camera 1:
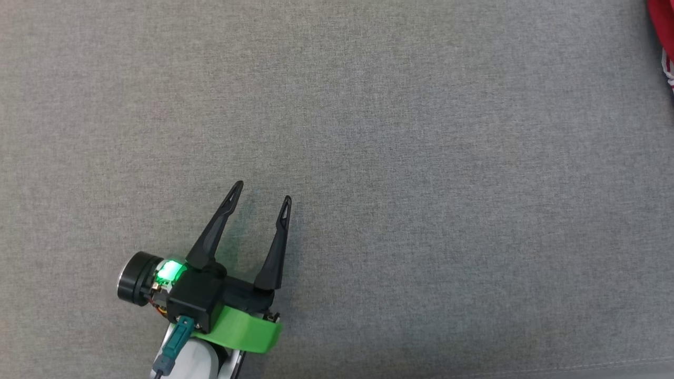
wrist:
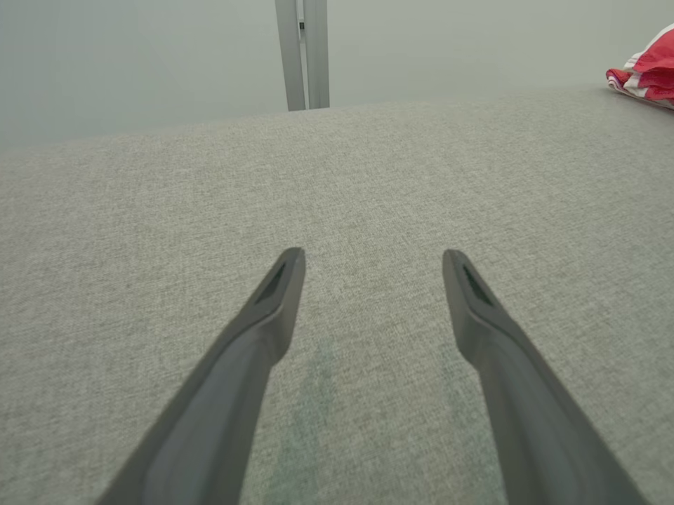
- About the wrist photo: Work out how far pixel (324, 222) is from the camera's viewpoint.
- Around 18.5 cm.
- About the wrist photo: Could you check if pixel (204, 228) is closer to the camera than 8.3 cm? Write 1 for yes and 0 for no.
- 0
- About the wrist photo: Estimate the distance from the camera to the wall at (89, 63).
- Around 50.2 cm.
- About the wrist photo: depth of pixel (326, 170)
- Around 22.5 cm.
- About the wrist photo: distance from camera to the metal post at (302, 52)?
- Around 57.2 cm.
